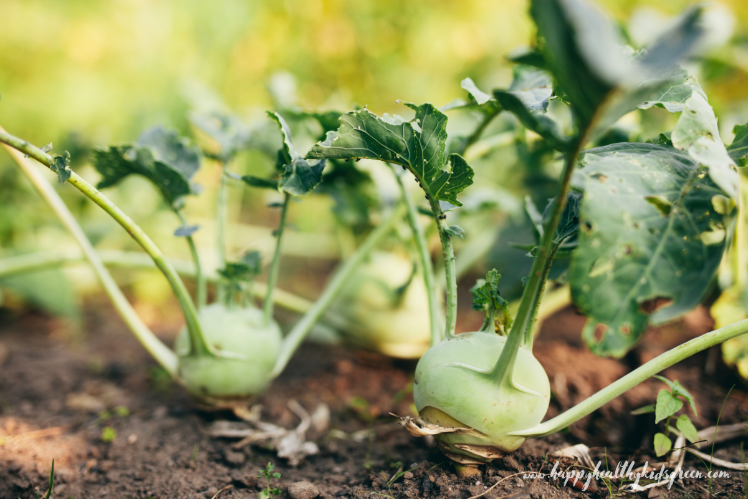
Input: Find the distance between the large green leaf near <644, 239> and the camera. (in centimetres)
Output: 26.5
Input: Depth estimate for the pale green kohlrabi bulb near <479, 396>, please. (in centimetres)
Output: 29.0
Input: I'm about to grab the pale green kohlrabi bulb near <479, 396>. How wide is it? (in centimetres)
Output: 7.5
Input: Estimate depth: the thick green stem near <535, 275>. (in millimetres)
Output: 262
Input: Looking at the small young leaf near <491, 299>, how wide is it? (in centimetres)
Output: 1.8
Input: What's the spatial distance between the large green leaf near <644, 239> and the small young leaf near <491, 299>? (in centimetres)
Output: 9.0
